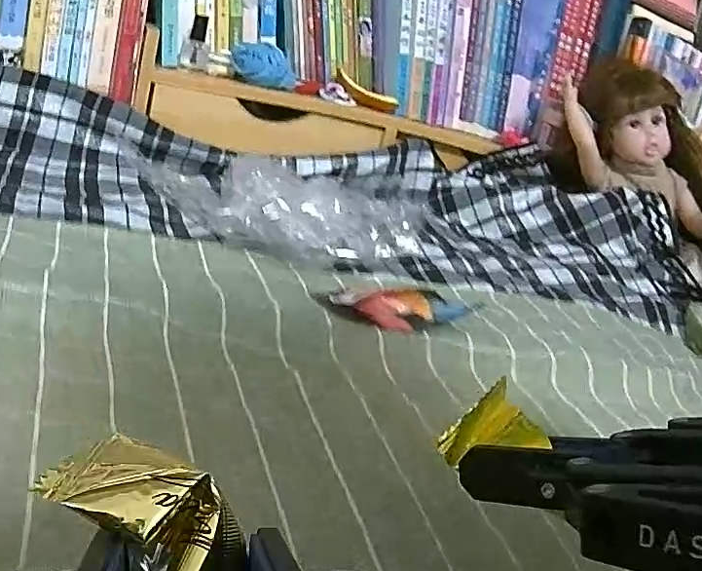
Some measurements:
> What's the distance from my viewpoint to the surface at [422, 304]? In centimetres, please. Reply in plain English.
Looks like 41.7 centimeters.
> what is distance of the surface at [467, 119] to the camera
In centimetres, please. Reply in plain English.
Approximately 80.3 centimeters.
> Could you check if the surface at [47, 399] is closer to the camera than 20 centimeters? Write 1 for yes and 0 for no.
0
